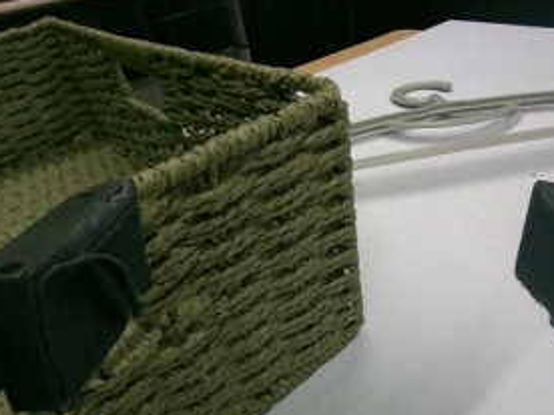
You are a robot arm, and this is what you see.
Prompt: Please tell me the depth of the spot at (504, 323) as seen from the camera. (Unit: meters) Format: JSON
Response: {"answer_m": 0.197}

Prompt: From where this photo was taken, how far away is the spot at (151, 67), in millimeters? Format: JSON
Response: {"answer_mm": 255}

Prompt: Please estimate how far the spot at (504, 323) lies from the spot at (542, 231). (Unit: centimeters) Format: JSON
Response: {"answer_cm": 13.7}

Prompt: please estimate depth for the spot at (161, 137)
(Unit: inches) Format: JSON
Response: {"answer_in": 11.9}

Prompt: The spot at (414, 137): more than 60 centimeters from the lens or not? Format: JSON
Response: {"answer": false}

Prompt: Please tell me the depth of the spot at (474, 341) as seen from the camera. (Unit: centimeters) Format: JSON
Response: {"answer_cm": 19.2}

